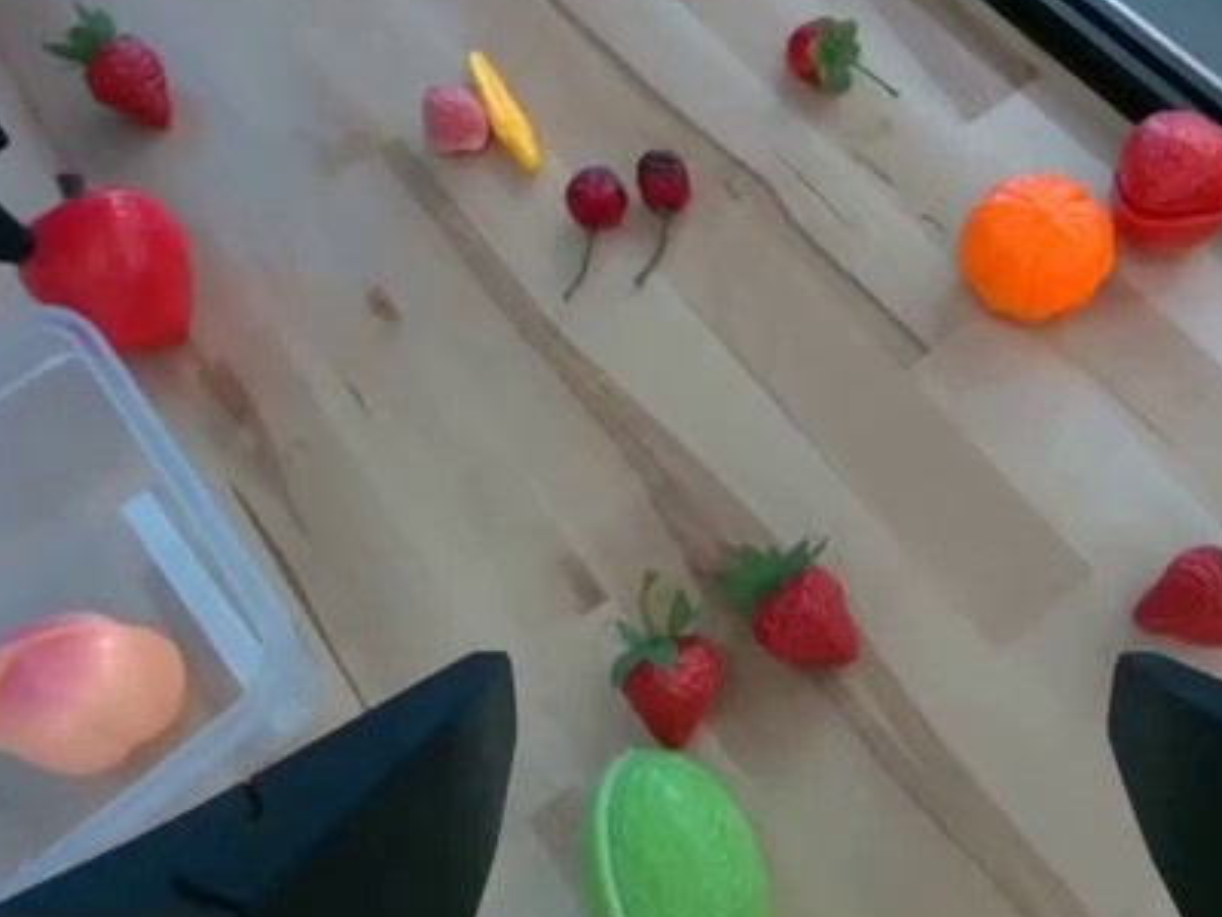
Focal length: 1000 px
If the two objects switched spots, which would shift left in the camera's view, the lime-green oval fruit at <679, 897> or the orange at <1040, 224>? the orange
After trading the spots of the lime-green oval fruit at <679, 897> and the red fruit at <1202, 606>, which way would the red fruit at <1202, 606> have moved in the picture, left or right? left
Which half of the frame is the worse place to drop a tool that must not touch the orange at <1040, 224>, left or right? right
